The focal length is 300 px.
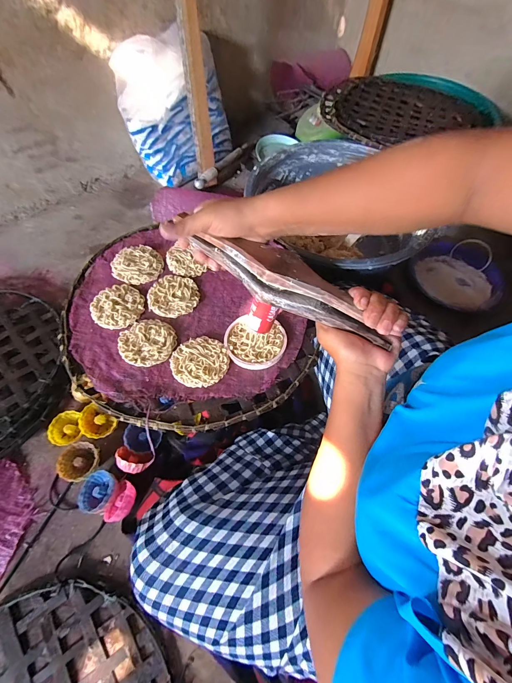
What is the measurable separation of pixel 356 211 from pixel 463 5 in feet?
3.37

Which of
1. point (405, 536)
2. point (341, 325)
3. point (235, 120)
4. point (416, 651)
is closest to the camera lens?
point (416, 651)

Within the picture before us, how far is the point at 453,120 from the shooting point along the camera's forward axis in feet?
2.64

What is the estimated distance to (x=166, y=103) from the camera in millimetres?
796

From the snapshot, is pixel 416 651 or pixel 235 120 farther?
pixel 235 120

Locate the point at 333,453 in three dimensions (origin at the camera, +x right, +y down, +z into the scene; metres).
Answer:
(0.079, 0.114, 0.310)

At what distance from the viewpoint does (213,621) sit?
340 millimetres

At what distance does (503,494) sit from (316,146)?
2.720ft

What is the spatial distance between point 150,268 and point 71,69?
2.026 feet

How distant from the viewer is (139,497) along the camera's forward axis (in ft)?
1.74

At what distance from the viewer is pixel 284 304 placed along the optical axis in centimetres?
32.8

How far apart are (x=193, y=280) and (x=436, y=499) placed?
1.377 feet

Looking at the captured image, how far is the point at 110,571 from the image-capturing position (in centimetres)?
47.6

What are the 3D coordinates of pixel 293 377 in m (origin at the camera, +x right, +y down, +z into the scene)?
(0.051, 0.049, 0.418)

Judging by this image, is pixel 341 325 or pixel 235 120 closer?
pixel 341 325

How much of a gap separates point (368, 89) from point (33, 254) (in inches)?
41.12

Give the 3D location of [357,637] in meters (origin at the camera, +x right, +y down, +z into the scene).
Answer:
(0.066, 0.193, 0.199)

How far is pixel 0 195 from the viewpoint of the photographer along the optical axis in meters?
0.78

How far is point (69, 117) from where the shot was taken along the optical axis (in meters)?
0.77

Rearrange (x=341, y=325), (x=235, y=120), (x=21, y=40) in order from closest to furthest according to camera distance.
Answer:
(x=341, y=325), (x=21, y=40), (x=235, y=120)

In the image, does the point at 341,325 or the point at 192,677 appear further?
the point at 192,677

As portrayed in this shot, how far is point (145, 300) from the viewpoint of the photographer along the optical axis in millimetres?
472

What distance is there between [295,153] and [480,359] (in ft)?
2.36
